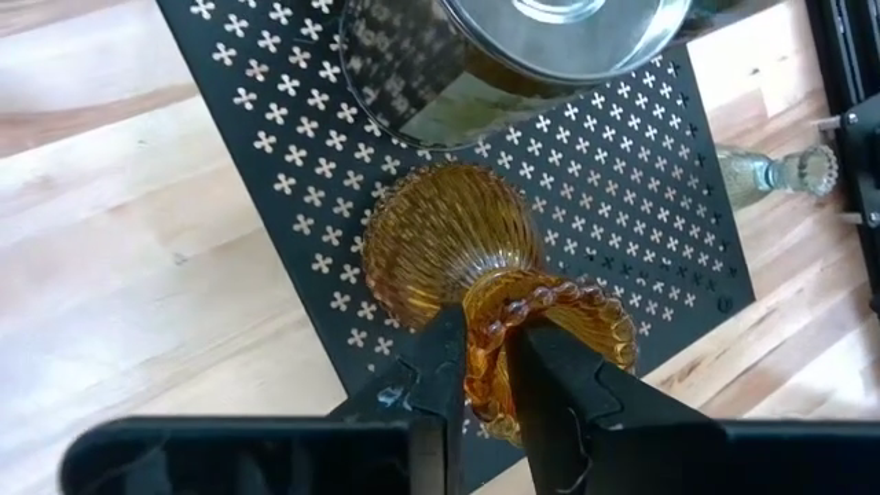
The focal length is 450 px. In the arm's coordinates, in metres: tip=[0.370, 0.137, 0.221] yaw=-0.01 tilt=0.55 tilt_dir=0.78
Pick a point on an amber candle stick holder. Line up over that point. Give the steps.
Amber candle stick holder: at (461, 261)
Going straight down, the gripper lands at: (396, 306)
Offset right in the picture ≈ 0.000 m
Offset up in the picture ≈ 0.017 m
Picture right, in the arm's axes = (cos(yaw), sin(yaw)) = (cos(-0.01), sin(-0.01)) = (1.000, -0.010)
Picture up, in the arm's axes = (-sin(yaw), cos(yaw)) = (0.010, 1.000)
Move = offset right * picture right + offset up * picture up = 0.000 * (1.000, -0.010) + 0.017 * (0.010, 1.000) = (0.000, 0.017) m
Goal = tip + move = (0.370, 0.137) + (0.000, 0.017) = (0.370, 0.154) m
Distance to move = sqrt(0.000^2 + 0.017^2) = 0.017 m
Lined up before the move (within 0.02 m)? 0.017 < 0.02, so yes
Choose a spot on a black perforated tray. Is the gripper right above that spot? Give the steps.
Black perforated tray: at (620, 179)
Going straight down, the gripper lands at: (396, 306)
Offset right in the picture ≈ 0.103 m
Offset up in the picture ≈ 0.055 m
Picture right, in the arm's axes = (cos(yaw), sin(yaw)) = (cos(-0.01), sin(-0.01)) = (1.000, -0.010)
Picture up, in the arm's axes = (-sin(yaw), cos(yaw)) = (0.010, 1.000)
Move = offset right * picture right + offset up * picture up = 0.103 * (1.000, -0.010) + 0.055 * (0.010, 1.000) = (0.104, 0.054) m
Goal = tip + move = (0.370, 0.137) + (0.104, 0.054) = (0.474, 0.191) m
Distance to move = sqrt(0.104^2 + 0.054^2) = 0.117 m
Lined up (within 0.02 m)? 0.117 >= 0.02, so no
